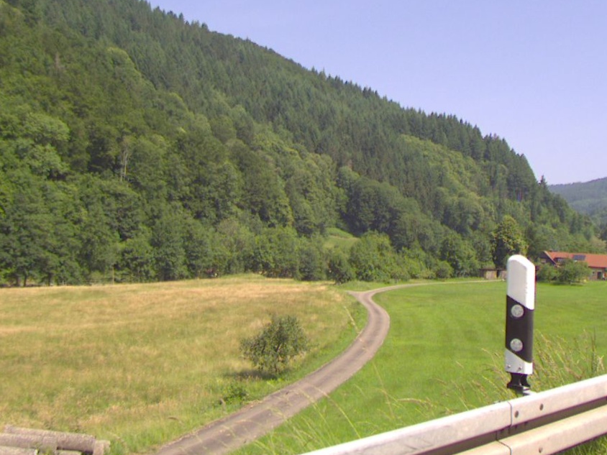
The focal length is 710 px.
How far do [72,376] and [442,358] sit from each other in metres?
28.3

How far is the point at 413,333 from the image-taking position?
77.6 meters

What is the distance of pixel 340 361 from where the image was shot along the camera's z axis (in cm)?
5752

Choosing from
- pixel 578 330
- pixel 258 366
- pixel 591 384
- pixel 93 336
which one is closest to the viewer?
pixel 591 384

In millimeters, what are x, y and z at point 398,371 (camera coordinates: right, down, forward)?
(6945, 10142, 52400)

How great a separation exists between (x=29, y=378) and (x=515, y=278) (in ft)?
156

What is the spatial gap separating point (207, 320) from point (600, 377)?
150 feet

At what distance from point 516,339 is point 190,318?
111 ft

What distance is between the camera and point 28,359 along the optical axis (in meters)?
50.4

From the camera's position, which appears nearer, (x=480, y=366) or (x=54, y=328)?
(x=480, y=366)

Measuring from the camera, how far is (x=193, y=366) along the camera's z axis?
179 feet

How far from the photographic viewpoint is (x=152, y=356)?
185 feet

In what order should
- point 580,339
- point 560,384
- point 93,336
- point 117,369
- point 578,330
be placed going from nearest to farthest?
point 560,384
point 117,369
point 93,336
point 580,339
point 578,330

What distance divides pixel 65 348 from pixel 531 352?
37.9m

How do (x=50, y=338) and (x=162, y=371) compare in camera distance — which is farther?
(x=50, y=338)

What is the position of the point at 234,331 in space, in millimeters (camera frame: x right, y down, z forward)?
(-7037, 10153, 72277)

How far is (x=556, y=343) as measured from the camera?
6723 centimetres

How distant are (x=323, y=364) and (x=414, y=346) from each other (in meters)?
14.8

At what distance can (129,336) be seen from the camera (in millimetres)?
61302

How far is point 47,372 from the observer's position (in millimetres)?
47993

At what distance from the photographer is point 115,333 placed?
61951mm

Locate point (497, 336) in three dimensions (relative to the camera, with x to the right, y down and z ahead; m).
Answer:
(19.75, 10.76, 73.57)

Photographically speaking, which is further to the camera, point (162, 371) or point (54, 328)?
point (54, 328)
